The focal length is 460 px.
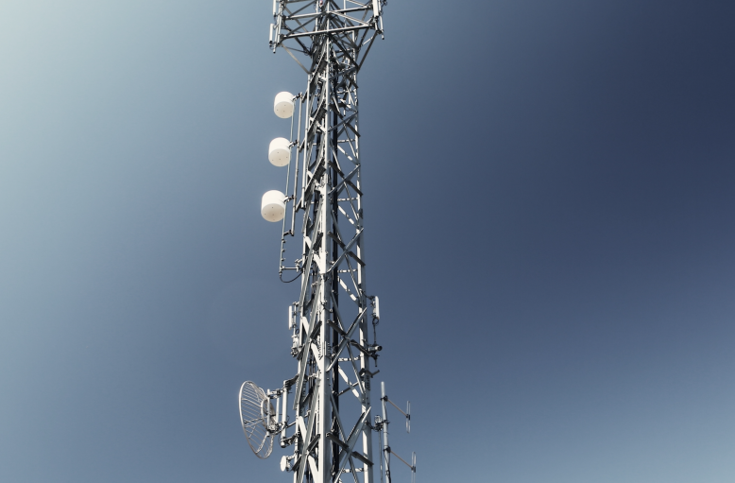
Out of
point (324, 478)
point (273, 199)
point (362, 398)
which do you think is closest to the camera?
point (324, 478)

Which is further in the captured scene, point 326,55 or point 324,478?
point 326,55

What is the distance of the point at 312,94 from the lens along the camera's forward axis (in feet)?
40.7

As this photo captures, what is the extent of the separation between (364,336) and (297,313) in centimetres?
179

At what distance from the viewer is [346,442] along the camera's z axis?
26.4 feet

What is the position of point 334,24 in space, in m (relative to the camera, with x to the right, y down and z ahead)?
(-0.91, -6.03, 13.05)

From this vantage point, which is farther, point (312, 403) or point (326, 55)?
point (326, 55)

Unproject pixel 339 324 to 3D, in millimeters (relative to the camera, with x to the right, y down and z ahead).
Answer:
(-561, 1678, 9230)

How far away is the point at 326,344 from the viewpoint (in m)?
8.45

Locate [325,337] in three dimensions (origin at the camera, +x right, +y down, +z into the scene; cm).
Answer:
(-79, 181, 855)

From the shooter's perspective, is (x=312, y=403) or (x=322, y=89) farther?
(x=322, y=89)

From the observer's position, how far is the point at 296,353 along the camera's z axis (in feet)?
31.6

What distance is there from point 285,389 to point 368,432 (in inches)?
84.1

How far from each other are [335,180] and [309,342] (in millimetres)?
4221

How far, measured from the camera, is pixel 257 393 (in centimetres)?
988

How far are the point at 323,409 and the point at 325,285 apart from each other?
7.81 feet

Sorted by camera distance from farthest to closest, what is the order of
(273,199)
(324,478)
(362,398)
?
(273,199), (362,398), (324,478)

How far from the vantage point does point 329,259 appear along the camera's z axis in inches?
376

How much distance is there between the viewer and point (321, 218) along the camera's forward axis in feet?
33.3

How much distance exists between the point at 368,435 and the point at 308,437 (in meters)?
1.14

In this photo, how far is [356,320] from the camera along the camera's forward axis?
31.4ft

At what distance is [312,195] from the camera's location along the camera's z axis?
1107 centimetres

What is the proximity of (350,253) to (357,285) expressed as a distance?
765mm
